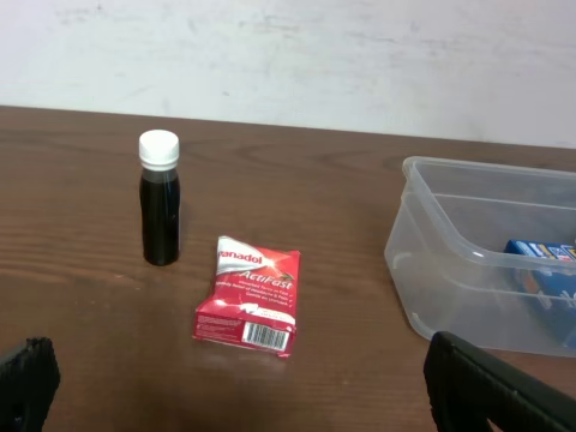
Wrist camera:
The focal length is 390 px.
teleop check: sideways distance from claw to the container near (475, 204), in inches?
8.3in right
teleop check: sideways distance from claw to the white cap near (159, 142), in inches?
2.1in left
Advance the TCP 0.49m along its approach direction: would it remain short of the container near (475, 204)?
no
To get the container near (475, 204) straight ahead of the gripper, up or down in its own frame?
down
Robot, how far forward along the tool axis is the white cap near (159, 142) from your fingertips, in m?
0.213m
